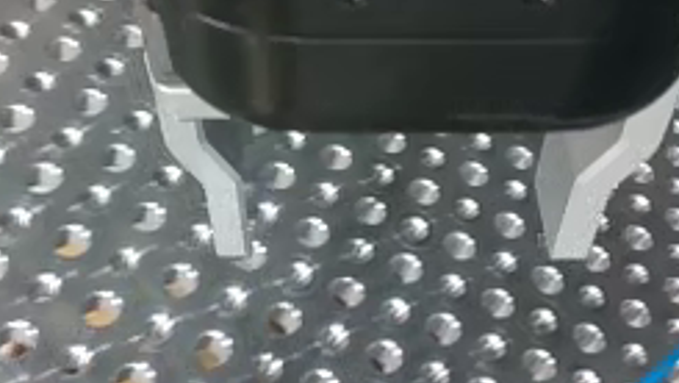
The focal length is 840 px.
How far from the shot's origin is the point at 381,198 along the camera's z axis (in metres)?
0.246

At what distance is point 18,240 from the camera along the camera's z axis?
20.6 centimetres

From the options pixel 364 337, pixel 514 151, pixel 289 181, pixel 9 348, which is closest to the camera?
pixel 9 348

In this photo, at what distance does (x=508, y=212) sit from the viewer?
0.844ft

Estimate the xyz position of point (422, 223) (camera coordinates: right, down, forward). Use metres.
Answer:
(0.024, 0.009, 0.246)

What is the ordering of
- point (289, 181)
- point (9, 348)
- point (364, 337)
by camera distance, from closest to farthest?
1. point (9, 348)
2. point (364, 337)
3. point (289, 181)

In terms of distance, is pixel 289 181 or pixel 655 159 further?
pixel 655 159

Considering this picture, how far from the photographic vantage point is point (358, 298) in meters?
0.225

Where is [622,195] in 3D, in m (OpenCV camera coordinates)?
(0.092, 0.001, 0.276)

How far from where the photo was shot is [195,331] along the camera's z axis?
206 millimetres

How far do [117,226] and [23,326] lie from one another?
35 mm

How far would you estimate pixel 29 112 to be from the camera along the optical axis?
0.227m

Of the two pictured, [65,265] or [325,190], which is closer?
[65,265]

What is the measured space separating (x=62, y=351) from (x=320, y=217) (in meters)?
0.078

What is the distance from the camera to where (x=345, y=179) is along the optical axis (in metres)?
0.246

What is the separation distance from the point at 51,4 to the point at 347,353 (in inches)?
5.35

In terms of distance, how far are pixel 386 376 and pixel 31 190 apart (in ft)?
0.335

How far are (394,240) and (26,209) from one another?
0.099 meters

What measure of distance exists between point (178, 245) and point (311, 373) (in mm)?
48

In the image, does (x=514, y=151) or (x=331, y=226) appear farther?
(x=514, y=151)

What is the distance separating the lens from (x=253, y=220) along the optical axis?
0.229m

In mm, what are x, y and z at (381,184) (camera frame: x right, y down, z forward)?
(12, -2, 249)

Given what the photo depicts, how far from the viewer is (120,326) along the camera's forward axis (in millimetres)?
202
